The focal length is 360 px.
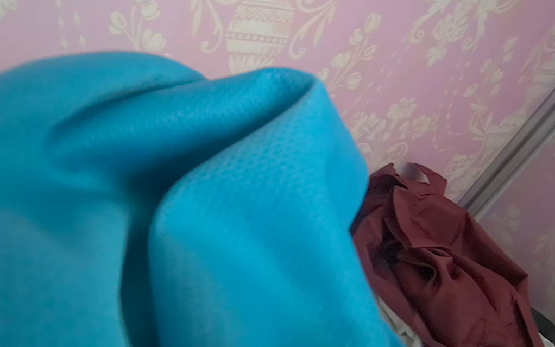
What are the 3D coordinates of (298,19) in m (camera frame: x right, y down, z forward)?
(0.021, -0.169, 0.440)

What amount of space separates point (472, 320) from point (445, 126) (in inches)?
11.43

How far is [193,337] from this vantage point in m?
0.069

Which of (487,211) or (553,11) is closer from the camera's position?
(553,11)

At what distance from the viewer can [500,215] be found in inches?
34.64

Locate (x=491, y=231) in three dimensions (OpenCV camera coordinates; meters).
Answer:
(0.423, 0.109, 0.895)

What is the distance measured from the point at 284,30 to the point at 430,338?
0.408 meters

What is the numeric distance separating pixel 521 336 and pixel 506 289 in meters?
0.061

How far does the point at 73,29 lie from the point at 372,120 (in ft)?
1.466

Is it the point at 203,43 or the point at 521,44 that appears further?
the point at 521,44

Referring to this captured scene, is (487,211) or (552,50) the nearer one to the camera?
(552,50)

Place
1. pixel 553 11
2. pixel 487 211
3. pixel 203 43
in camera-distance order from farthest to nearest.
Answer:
1. pixel 487 211
2. pixel 553 11
3. pixel 203 43

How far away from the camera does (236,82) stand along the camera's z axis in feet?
0.289

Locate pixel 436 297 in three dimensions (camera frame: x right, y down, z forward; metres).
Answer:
(0.200, 0.153, 0.563)

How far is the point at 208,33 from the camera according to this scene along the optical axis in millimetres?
395

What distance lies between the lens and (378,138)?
64.6cm

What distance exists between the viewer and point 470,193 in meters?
0.891

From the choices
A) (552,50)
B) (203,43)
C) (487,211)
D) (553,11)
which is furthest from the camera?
(487,211)

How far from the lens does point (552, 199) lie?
2.660 feet

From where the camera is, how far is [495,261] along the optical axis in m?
0.704

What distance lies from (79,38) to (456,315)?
22.31 inches

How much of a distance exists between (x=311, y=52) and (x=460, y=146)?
41.0 centimetres

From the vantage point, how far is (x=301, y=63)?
0.481 m
